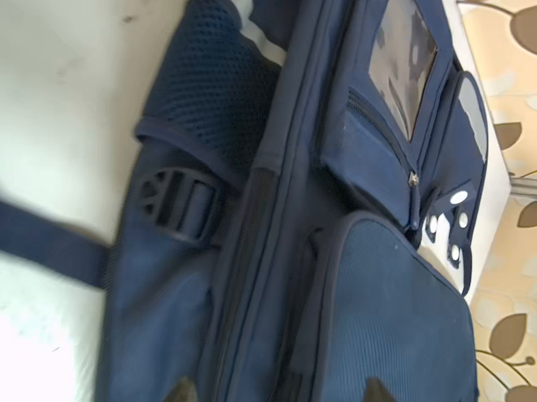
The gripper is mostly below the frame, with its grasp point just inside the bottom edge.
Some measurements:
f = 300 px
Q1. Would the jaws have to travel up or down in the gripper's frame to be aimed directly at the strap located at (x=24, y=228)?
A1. up

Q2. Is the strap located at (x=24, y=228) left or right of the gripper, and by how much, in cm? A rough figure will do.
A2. left: 12 cm

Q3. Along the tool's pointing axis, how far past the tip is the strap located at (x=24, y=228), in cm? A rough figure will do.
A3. 7 cm

